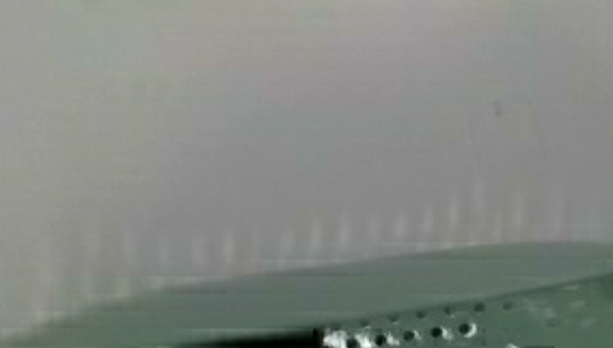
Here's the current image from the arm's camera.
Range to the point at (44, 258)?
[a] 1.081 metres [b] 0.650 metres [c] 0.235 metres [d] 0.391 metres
c

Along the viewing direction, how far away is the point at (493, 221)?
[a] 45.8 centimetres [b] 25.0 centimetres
b

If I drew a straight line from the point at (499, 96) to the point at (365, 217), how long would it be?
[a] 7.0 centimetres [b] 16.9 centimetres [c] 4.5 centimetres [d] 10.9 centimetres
a

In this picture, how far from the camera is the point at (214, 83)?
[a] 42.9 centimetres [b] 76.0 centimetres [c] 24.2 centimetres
c

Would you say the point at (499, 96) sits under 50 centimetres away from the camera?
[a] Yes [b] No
a

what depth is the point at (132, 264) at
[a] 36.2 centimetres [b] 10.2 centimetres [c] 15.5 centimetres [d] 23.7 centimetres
d

